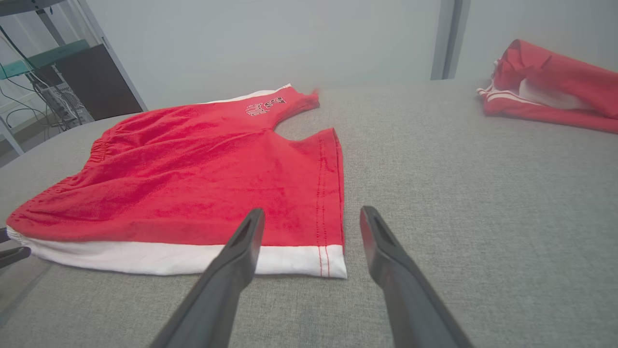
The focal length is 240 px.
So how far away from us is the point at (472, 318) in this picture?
Roughly 128 mm from the viewpoint.
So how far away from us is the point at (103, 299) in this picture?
Roughly 178 mm from the viewpoint.
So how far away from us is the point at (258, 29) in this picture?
Roughly 636 mm from the viewpoint.
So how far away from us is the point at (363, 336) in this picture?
Roughly 133 mm from the viewpoint.
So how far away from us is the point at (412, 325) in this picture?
Roughly 61 mm from the viewpoint.
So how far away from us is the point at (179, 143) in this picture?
Roughly 274 mm from the viewpoint.
